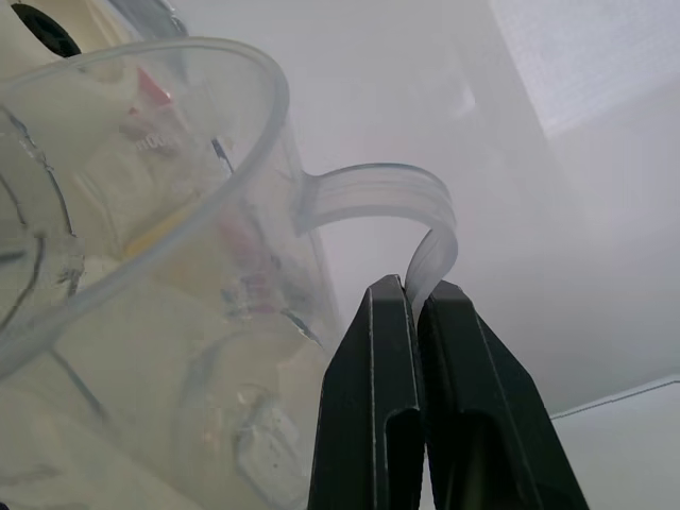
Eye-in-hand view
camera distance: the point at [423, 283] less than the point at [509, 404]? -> Nope.
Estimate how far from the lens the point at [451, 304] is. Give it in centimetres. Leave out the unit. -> 7.7
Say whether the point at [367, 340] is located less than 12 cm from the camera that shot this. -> Yep.
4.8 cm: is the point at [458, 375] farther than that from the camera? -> Yep.
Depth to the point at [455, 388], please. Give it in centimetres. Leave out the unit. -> 6.2
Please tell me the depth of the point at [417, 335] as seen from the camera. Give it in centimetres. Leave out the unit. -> 7.9
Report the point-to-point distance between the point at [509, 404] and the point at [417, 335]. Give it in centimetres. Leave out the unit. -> 2.2
